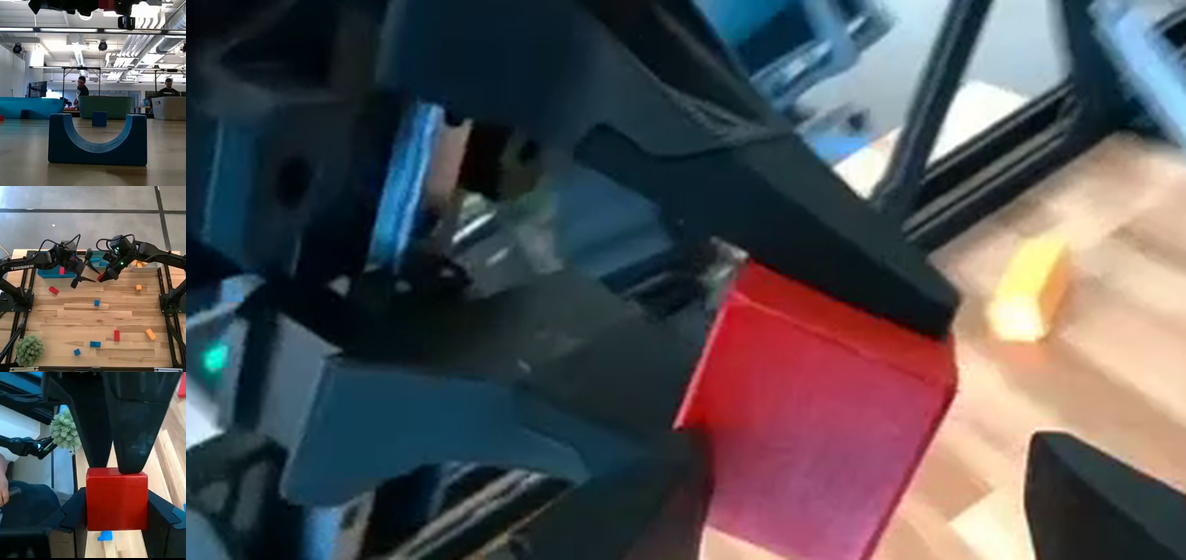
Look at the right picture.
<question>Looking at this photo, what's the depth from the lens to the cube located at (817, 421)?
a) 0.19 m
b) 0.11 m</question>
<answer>b)</answer>
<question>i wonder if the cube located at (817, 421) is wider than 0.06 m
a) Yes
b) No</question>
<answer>b)</answer>
